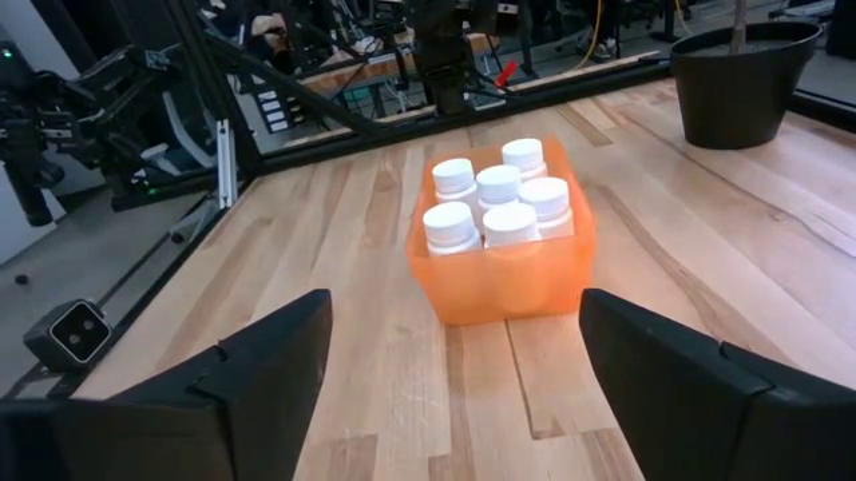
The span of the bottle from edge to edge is 0.031 meters.
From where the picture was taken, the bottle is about 0.313 meters away.
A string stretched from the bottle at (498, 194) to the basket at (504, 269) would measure 0.061 meters.
